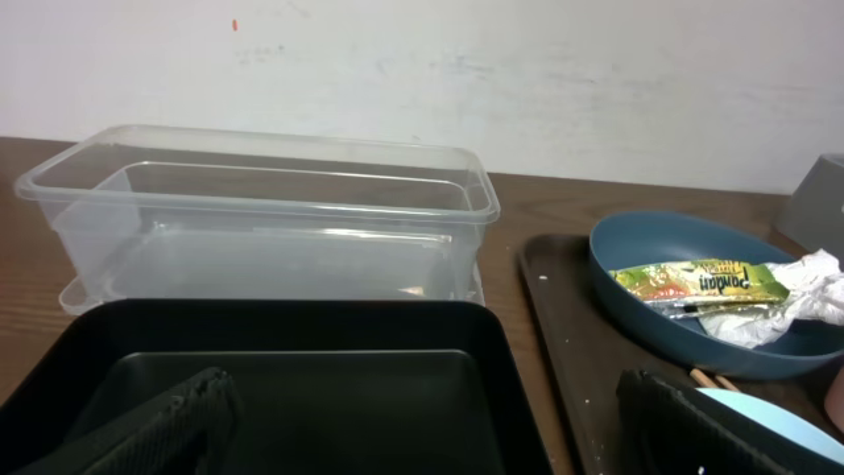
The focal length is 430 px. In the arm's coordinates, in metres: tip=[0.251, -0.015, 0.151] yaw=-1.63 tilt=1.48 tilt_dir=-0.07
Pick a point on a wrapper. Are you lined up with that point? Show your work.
Wrapper: pixel (695, 283)
Spot straight below the gripper: below the image
Offset right in the image ≈ 0.246 m
Offset up in the image ≈ 0.228 m
Image right, in the arm's axes = (cos(yaw), sin(yaw)) = (cos(-1.63), sin(-1.63)) = (-0.059, -0.998)
Image up, in the arm's axes = (-sin(yaw), cos(yaw)) = (0.998, -0.059)
Move = offset right × image right + offset up × image up = 0.246 × (-0.059, -0.998) + 0.228 × (0.998, -0.059) = (0.213, -0.259) m
New position = tip + move = (0.251, -0.015) + (0.213, -0.259) = (0.464, -0.274) m
Distance to move = √(0.213² + (-0.259)²) = 0.335 m
Lined up (within 0.02 m)? 0.335 ≥ 0.02, so no
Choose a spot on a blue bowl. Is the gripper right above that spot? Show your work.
Blue bowl: pixel (644, 242)
Spot straight below the gripper: below the image
Offset right in the image ≈ 0.247 m
Offset up in the image ≈ 0.318 m
Image right, in the arm's axes = (cos(yaw), sin(yaw)) = (cos(-1.63), sin(-1.63)) = (-0.059, -0.998)
Image up, in the arm's axes = (-sin(yaw), cos(yaw)) = (0.998, -0.059)
Move = offset right × image right + offset up × image up = 0.247 × (-0.059, -0.998) + 0.318 × (0.998, -0.059) = (0.303, -0.265) m
New position = tip + move = (0.251, -0.015) + (0.303, -0.265) = (0.554, -0.280) m
Distance to move = √(0.303² + (-0.265)²) = 0.403 m
Lined up (within 0.02 m)? 0.403 ≥ 0.02, so no
